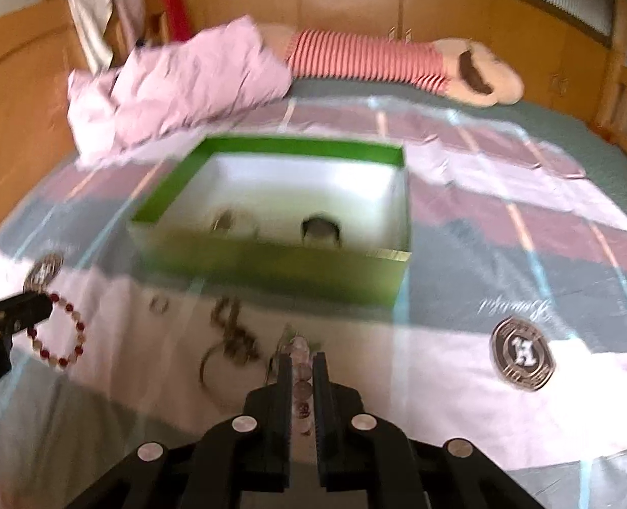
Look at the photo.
Relative to the surface at (454, 420), the surface at (67, 313) is further back by 2.9 in.
The camera is separated from the surface at (396, 47) by 33.5 in.
The surface at (187, 295) has a depth from the camera of 11.9 in.
